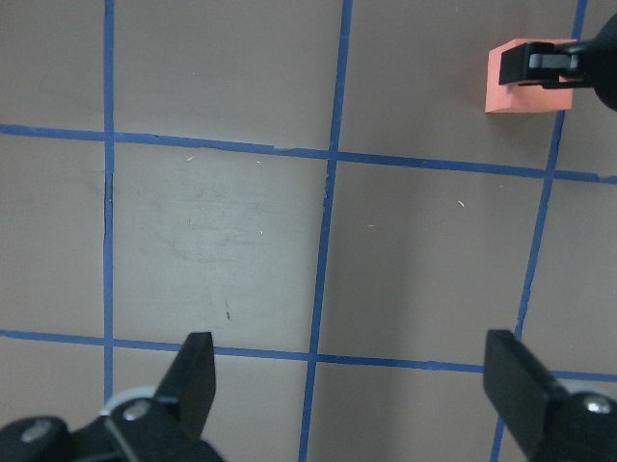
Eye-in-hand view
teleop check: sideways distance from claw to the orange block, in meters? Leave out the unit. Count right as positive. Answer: +0.163
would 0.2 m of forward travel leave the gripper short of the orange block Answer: Yes.
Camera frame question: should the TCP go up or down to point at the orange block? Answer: up
